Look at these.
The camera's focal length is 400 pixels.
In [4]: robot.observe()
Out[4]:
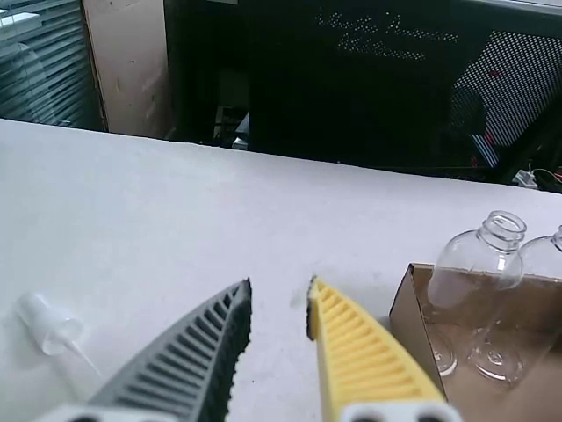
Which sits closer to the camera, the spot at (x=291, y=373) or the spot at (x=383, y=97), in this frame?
It's the spot at (x=291, y=373).
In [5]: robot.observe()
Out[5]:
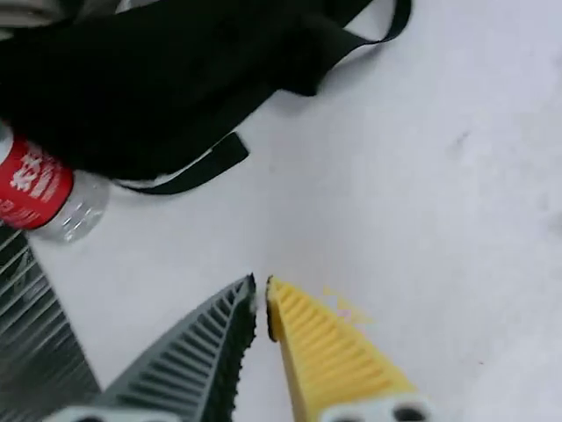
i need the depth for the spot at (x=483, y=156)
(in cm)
I'd estimate 23 centimetres.
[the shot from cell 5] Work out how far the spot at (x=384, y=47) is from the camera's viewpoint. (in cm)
I'd estimate 29 centimetres.
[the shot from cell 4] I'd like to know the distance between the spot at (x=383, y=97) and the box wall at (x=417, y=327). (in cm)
Estimated: 40 centimetres.
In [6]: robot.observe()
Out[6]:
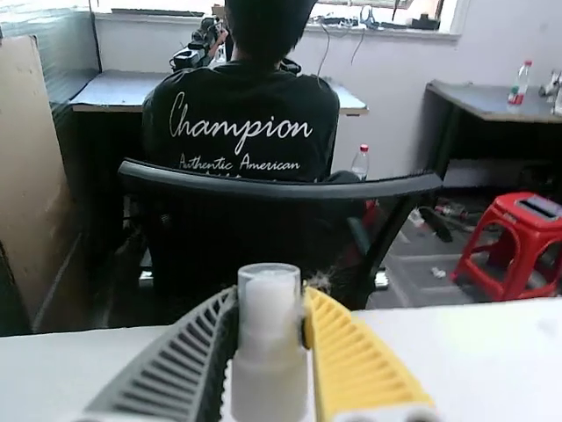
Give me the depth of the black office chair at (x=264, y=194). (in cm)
Its depth is about 52 centimetres.
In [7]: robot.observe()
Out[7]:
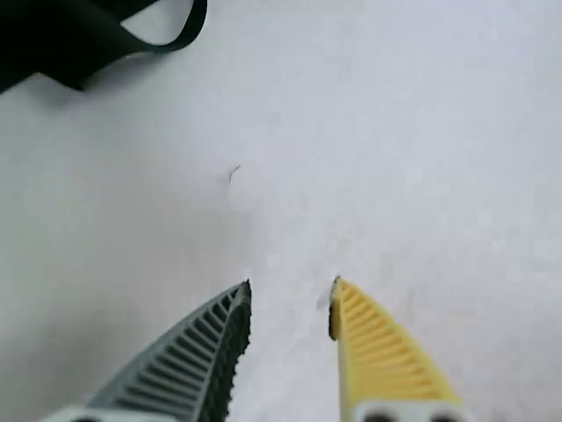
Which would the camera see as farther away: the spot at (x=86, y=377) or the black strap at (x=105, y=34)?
Probably the black strap at (x=105, y=34).
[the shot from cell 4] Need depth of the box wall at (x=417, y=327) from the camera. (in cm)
The box wall at (x=417, y=327) sits about 25 centimetres away.
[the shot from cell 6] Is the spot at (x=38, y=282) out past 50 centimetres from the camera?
Yes.
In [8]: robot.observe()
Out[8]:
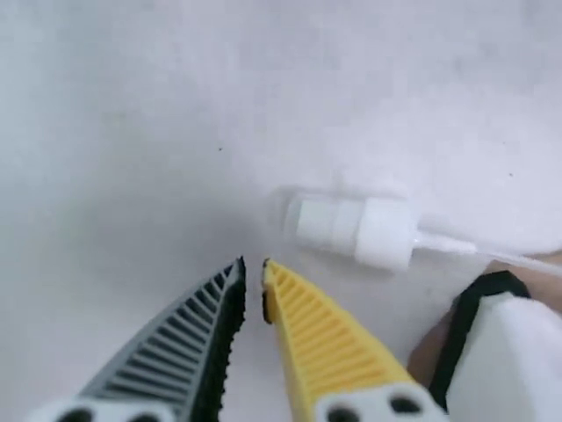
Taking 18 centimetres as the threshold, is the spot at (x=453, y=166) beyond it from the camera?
No.
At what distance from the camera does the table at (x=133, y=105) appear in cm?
16 centimetres, roughly.
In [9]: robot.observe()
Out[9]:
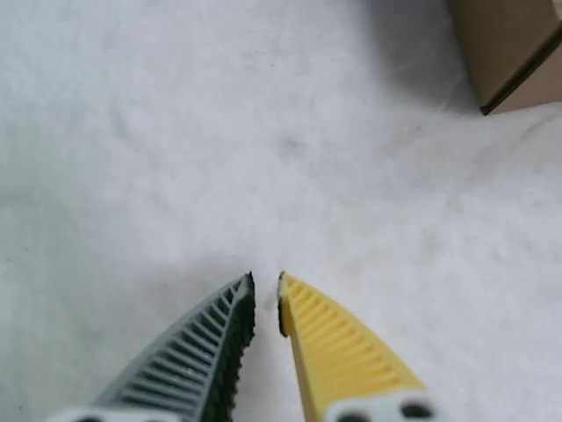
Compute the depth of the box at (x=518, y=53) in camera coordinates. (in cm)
Somewhere near 12 centimetres.
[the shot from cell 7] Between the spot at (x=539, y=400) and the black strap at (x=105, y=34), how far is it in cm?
I'd say 31 centimetres.
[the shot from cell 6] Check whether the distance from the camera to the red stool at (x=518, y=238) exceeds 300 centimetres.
No.
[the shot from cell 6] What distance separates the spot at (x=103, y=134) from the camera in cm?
It's 169 centimetres away.
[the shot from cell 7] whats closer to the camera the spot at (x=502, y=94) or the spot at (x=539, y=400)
the spot at (x=539, y=400)
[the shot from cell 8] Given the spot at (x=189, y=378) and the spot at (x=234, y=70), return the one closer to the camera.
That's the spot at (x=189, y=378).
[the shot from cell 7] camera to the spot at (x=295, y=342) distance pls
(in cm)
20 centimetres or so.
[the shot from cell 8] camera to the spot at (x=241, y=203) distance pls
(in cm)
I'd estimate 16 centimetres.
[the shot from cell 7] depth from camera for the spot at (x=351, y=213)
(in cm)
Approximately 23 centimetres.
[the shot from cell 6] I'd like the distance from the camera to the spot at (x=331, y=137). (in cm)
That's 89 centimetres.
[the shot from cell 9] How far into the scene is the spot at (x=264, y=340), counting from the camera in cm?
Depth: 15 centimetres.
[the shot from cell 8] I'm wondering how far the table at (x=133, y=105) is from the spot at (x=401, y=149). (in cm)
About 10 centimetres, straight-line.
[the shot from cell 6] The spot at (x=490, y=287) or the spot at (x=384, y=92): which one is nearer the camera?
Pretty sure it's the spot at (x=490, y=287).
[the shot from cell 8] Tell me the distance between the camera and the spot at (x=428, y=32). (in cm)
It's about 12 centimetres away.
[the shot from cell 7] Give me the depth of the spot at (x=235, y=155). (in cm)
The depth is 24 centimetres.
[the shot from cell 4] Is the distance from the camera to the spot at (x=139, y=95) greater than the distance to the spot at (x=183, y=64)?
No.
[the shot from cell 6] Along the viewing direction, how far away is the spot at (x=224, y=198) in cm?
60 centimetres.
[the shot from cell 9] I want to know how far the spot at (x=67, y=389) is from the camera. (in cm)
Looks like 15 centimetres.
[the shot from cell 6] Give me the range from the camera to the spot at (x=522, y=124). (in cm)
About 222 centimetres from the camera.
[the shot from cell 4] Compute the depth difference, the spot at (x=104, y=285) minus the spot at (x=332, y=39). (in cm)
Just about -22 centimetres.
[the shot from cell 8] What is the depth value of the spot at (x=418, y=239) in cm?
Close to 15 centimetres.
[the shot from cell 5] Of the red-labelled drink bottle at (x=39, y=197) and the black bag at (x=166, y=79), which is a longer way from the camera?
The red-labelled drink bottle is deeper.
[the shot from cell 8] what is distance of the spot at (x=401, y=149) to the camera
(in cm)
Depth: 14 centimetres.
